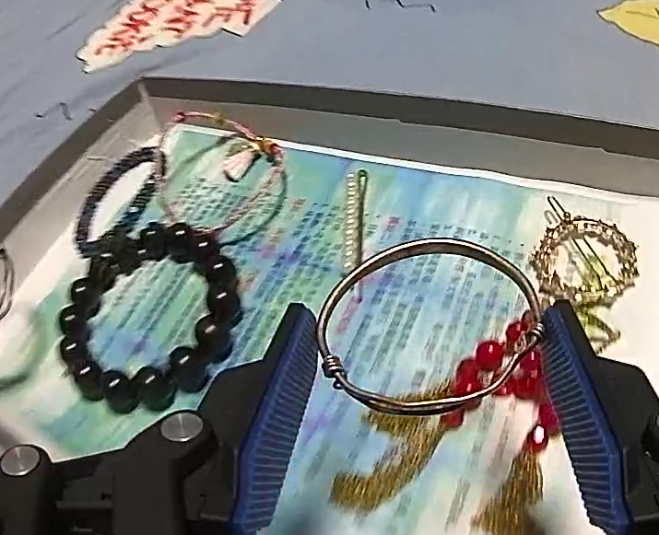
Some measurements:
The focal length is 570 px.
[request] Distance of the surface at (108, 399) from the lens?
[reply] 0.199 m
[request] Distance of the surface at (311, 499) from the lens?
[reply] 0.167 m
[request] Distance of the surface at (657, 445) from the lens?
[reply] 0.071 m
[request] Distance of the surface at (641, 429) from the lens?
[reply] 0.076 m
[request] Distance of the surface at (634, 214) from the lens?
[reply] 0.201 m
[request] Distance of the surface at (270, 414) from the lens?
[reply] 0.092 m
